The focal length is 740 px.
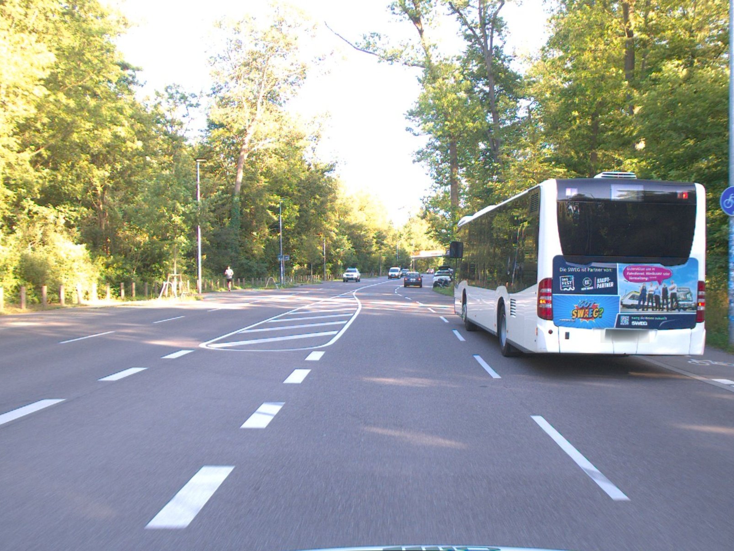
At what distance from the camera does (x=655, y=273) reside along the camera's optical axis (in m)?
9.97

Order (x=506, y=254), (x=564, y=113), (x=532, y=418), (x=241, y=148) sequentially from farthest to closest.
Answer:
(x=241, y=148) → (x=564, y=113) → (x=506, y=254) → (x=532, y=418)

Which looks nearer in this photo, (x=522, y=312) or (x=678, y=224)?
(x=678, y=224)

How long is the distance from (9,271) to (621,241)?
85.5 ft

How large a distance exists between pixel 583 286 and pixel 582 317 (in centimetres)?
41

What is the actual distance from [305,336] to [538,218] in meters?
8.82

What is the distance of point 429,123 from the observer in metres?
52.4

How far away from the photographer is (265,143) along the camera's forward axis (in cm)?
8008

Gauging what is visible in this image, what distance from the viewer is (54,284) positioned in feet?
111

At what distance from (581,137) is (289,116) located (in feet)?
131

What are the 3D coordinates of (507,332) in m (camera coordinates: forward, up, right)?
(13.88, -1.02, 2.65)

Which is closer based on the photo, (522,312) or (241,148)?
(522,312)

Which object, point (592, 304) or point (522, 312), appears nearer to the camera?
point (592, 304)

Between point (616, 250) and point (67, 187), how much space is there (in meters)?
38.8

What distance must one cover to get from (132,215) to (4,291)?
1216 cm

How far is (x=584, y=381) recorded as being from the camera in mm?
11001

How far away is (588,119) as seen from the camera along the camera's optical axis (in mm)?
47000

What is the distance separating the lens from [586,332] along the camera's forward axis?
32.8ft

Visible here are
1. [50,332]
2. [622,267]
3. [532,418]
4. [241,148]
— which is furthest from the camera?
[241,148]

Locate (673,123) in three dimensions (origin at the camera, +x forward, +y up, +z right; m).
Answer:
(16.49, 3.29, 6.95)

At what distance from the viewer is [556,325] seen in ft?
33.0

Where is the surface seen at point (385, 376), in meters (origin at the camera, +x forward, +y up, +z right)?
(11.56, -1.50, 0.29)

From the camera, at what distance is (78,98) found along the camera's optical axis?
29348mm
